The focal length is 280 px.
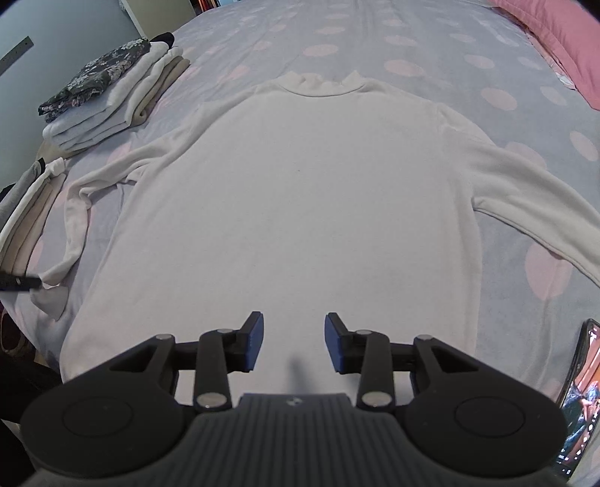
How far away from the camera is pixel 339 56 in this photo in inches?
17.38

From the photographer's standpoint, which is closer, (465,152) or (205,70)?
(465,152)

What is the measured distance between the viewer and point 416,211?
0.258 metres

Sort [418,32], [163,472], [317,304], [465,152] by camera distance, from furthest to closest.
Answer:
[418,32]
[465,152]
[317,304]
[163,472]

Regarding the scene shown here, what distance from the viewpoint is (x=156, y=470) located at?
3.3cm

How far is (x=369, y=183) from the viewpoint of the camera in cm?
28.6

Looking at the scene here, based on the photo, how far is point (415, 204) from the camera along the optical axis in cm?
26.2

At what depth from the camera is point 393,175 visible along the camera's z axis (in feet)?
0.932

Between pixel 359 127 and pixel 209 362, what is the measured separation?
338 millimetres

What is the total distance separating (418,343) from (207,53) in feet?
2.760

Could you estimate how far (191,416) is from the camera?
5.3 cm

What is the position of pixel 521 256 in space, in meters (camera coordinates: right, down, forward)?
(0.219, 0.003, 0.209)

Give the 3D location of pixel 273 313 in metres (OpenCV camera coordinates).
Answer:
(-0.018, 0.053, 0.242)

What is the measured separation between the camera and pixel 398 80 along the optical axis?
37.2 cm

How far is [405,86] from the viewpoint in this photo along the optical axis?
361 mm

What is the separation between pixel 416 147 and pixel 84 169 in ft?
2.088

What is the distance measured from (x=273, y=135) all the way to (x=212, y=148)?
0.091 m

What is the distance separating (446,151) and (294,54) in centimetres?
39.1

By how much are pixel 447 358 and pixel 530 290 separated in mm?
204

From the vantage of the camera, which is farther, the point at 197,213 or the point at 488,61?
the point at 488,61

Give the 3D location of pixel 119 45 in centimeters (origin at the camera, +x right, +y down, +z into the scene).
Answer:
(-127.4, -151.3, 132.1)

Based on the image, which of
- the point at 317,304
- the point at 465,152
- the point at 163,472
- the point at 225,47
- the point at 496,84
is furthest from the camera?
the point at 225,47

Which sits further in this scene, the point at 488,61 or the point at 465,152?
the point at 488,61
